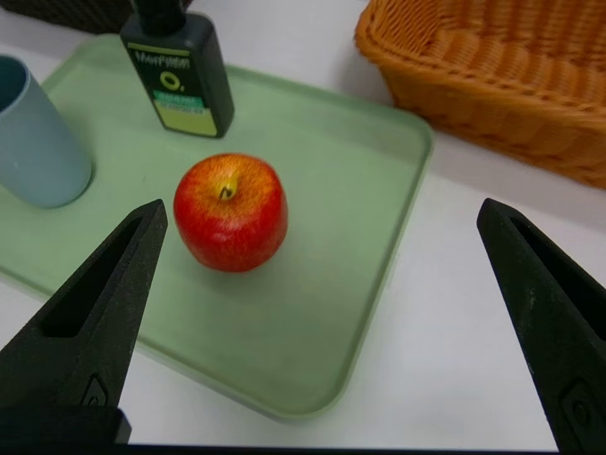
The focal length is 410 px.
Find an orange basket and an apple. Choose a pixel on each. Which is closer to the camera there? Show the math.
Orange basket: at (547, 78), depth ≈ 37.1 cm
Apple: at (230, 204), depth ≈ 25.3 cm
Comparison: 25.3 < 37.1
Closer to the camera: apple
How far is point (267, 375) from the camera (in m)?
0.268
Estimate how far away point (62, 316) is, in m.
0.079
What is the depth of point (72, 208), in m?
0.343
